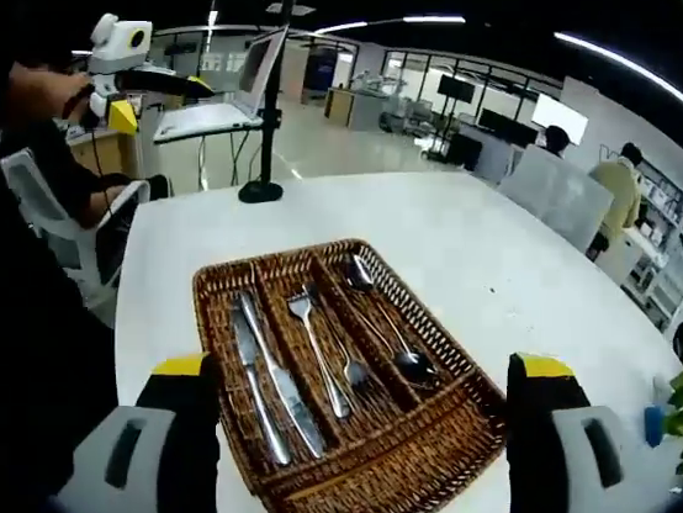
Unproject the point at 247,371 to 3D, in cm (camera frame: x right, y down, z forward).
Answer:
(-10.5, 12.7, 25.4)

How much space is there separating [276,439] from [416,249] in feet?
1.373

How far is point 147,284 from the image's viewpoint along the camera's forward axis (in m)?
0.320

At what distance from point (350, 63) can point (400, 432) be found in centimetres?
695.0

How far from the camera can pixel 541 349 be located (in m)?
0.323

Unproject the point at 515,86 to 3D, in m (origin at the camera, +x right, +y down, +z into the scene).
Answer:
(3.293, -3.243, 3.349)

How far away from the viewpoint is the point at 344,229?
522mm

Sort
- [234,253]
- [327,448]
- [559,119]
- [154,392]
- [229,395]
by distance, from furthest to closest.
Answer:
[559,119] → [234,253] → [229,395] → [327,448] → [154,392]

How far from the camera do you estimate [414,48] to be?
14.642ft

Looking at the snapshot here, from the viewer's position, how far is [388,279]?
356 millimetres

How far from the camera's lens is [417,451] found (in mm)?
202

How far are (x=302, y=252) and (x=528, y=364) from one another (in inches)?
12.45

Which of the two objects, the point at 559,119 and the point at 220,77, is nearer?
the point at 559,119

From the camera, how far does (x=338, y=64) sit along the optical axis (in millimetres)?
5196

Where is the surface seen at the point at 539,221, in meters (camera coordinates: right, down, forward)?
(0.786, -0.135, 0.814)

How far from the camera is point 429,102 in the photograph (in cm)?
461.1

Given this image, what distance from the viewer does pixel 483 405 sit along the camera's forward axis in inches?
9.11

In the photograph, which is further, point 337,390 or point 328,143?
point 328,143

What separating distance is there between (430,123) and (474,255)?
5352mm

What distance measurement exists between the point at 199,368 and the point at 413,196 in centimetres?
72.5

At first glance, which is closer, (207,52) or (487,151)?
(487,151)

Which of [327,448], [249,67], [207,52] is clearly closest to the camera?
[327,448]

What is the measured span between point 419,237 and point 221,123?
0.548 metres
